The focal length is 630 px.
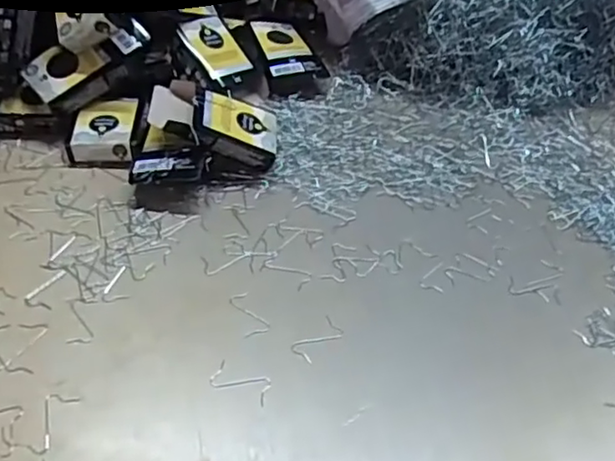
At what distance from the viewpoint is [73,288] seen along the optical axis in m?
0.41

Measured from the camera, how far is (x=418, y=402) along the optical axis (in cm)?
37.2

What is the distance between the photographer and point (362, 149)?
0.53 metres

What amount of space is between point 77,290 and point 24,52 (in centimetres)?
21.1

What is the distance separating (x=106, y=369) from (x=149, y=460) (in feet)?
0.21

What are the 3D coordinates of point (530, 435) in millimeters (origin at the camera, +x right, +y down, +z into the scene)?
(127, 117, 359)

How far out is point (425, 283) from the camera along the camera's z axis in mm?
436

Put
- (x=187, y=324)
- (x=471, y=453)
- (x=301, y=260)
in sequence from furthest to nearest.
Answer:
(x=301, y=260), (x=187, y=324), (x=471, y=453)

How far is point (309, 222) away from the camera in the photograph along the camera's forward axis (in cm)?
46.8

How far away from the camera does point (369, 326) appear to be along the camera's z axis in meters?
0.41

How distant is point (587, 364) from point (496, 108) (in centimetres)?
26.6

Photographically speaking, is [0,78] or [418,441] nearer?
[418,441]

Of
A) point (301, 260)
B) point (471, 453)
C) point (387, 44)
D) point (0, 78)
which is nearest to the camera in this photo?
point (471, 453)

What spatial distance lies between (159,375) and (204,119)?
0.20 metres

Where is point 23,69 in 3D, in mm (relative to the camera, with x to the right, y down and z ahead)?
(-228, -129, 506)

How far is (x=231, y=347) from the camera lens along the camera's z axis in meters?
0.39

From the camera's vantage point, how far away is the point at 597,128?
57.7 centimetres

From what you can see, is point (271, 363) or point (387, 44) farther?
point (387, 44)

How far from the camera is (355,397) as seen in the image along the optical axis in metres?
0.37

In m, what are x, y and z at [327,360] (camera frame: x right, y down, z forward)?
(0.012, 0.080, 0.387)

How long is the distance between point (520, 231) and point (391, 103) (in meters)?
0.18

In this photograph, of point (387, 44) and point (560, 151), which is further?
point (387, 44)

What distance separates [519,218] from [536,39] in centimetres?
19.0
